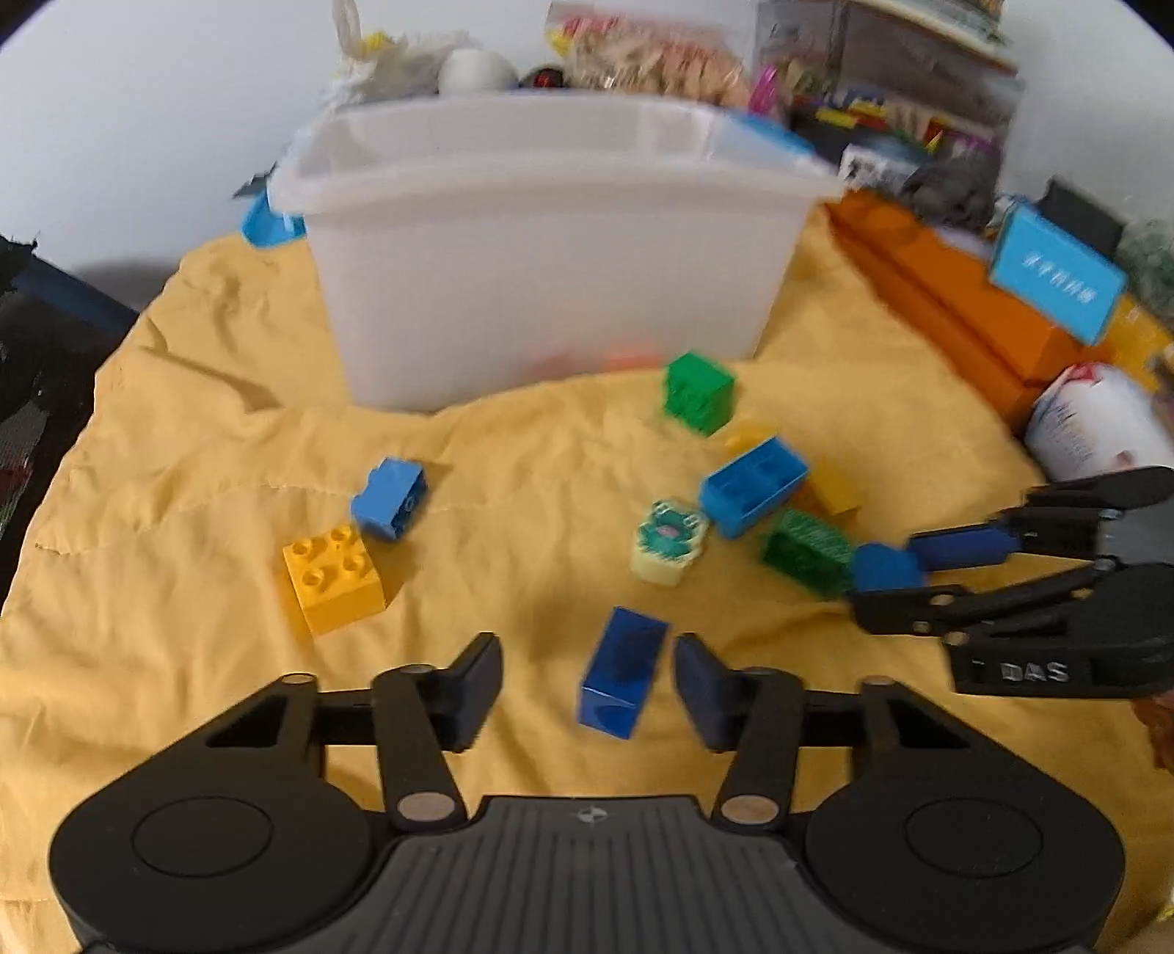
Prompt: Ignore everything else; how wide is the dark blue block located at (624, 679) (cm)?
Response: Approximately 1.9 cm

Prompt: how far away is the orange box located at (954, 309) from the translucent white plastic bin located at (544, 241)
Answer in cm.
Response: Approximately 32.4 cm

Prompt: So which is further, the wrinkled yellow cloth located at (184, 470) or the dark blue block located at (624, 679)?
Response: The wrinkled yellow cloth

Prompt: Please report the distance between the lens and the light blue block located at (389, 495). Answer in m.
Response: Approximately 0.204 m

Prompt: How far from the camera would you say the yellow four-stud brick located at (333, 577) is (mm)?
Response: Approximately 174 mm

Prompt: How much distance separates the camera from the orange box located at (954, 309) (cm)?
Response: Approximately 32.4 cm

